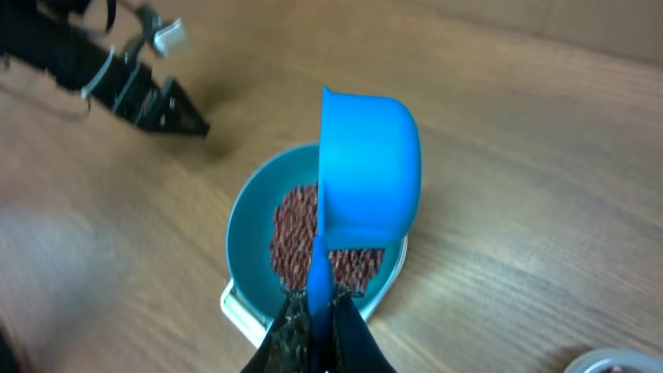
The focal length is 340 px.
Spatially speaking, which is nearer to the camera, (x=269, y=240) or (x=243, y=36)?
(x=269, y=240)

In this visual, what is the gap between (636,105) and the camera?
33.8 cm

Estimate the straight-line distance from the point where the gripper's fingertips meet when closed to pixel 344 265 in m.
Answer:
0.235

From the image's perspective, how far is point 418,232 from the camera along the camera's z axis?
36.4 centimetres

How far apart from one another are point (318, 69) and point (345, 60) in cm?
4.1

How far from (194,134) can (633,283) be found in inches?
18.41

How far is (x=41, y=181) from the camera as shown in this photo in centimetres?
60.6

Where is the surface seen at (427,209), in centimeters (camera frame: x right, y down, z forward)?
(10.8, 2.7, 36.9)

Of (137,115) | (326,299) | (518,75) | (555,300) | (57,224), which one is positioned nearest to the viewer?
(326,299)

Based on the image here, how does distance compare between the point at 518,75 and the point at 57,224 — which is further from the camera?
the point at 57,224

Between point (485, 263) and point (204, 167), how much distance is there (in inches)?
15.28

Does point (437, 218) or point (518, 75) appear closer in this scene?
point (437, 218)

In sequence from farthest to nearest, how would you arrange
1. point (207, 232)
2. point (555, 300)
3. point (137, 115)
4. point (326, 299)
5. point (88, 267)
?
point (88, 267), point (207, 232), point (137, 115), point (555, 300), point (326, 299)

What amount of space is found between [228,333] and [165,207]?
8.27 inches

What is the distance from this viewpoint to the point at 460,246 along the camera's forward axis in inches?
13.62

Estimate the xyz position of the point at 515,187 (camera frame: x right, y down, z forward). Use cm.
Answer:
(19.4, 0.2, 34.8)

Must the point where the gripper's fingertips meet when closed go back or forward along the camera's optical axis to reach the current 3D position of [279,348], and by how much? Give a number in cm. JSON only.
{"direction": "back", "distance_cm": 3.4}

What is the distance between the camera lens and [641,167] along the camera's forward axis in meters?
0.318

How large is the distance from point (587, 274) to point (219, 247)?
1.322 feet

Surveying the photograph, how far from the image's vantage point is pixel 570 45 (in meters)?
0.380

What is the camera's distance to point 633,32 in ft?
1.172

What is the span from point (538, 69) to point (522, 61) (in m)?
0.020

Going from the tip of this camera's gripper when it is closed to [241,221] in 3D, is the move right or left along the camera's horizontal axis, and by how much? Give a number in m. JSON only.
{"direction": "left", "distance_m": 0.086}

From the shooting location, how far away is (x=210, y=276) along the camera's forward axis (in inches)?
16.83

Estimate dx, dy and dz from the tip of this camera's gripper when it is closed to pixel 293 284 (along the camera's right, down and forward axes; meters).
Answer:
(-0.034, 0.063, 0.236)

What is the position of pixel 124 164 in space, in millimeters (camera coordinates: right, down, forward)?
(-336, -34, 551)

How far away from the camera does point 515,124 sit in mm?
370
